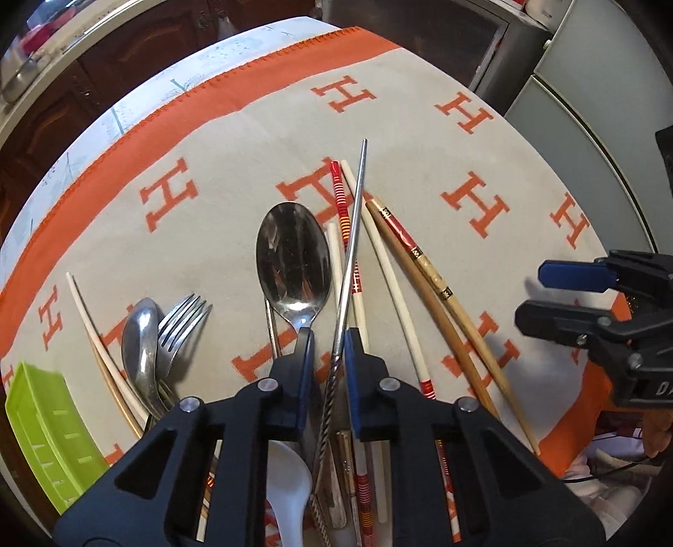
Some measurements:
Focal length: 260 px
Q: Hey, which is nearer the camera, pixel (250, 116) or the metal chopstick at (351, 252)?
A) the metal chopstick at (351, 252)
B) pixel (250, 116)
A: A)
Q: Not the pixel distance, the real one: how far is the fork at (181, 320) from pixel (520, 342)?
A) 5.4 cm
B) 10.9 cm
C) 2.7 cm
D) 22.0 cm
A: D)
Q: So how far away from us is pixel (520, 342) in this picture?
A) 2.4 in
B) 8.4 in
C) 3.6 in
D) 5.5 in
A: D)
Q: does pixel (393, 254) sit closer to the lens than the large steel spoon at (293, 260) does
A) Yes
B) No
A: B)
